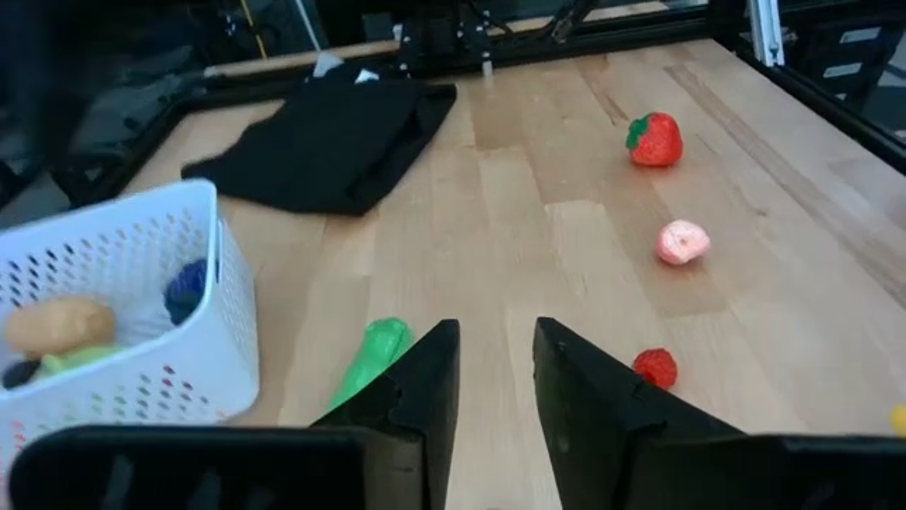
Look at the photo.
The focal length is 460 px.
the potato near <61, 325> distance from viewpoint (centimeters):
29.7
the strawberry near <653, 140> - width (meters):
0.044
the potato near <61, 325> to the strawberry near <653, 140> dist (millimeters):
454
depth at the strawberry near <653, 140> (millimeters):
381
